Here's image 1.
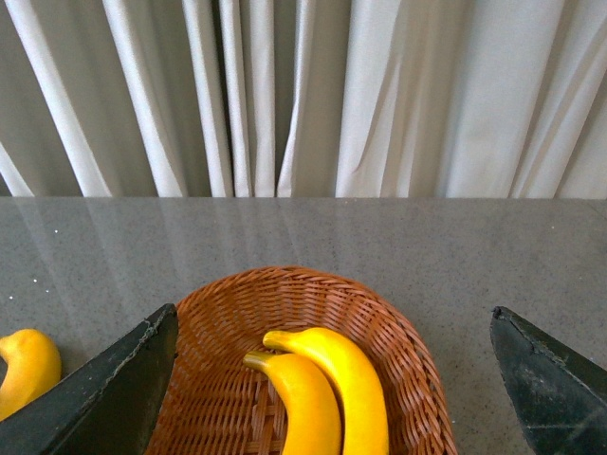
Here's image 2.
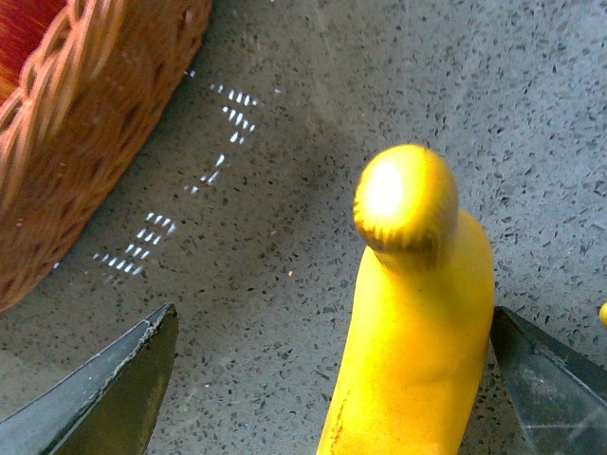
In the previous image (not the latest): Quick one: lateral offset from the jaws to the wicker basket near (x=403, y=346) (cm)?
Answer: 7.3 to the right
